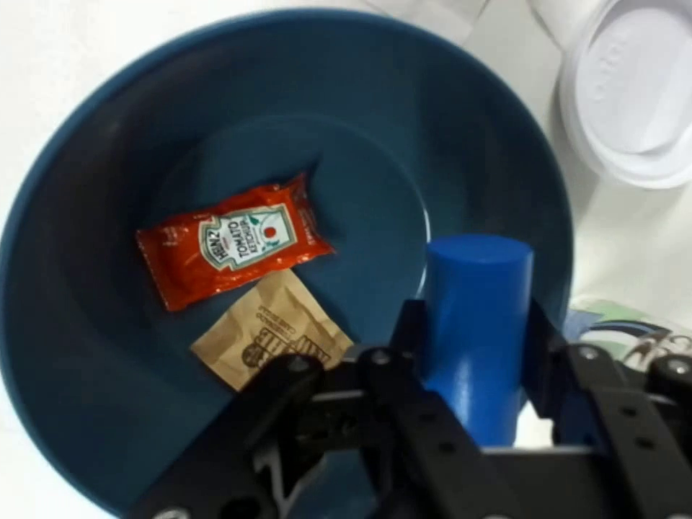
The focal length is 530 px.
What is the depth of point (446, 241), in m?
0.165
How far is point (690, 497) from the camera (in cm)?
7.5
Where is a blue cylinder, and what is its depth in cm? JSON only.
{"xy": [479, 309], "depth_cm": 14.7}
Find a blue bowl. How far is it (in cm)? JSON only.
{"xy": [311, 65], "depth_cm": 17.3}
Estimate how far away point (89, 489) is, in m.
0.156
